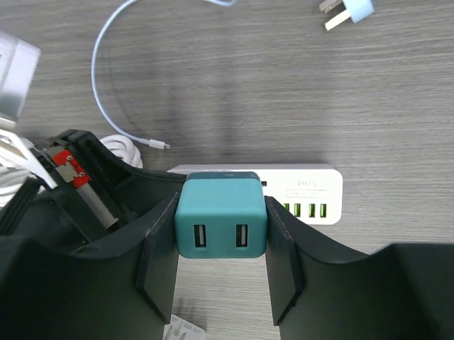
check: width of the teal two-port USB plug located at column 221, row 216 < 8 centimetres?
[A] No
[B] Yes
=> B
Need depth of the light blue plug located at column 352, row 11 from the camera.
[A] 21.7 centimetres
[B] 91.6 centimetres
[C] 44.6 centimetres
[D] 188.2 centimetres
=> A
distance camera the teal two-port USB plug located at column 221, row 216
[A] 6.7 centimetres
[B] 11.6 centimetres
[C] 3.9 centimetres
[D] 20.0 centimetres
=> B
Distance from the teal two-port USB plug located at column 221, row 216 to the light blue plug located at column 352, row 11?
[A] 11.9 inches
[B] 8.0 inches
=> B
